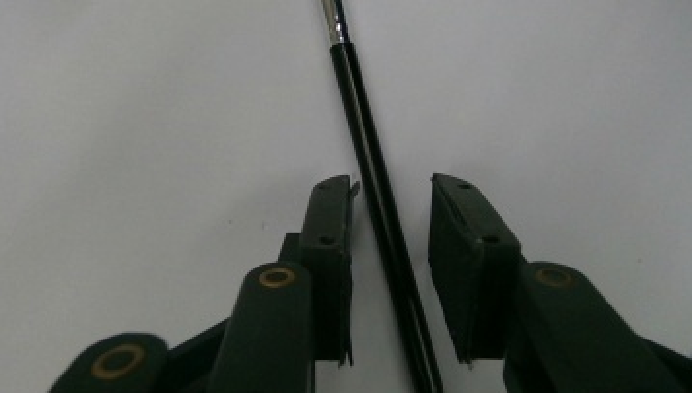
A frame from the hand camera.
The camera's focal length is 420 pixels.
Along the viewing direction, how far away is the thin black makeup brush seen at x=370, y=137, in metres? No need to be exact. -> 0.12 m
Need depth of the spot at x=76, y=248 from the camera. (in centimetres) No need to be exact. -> 12 cm
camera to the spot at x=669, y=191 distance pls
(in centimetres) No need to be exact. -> 12 cm
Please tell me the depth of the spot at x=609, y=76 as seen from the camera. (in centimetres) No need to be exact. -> 12 cm
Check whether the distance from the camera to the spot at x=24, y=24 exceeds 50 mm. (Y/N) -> Y
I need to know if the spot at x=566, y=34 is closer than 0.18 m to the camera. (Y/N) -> Y
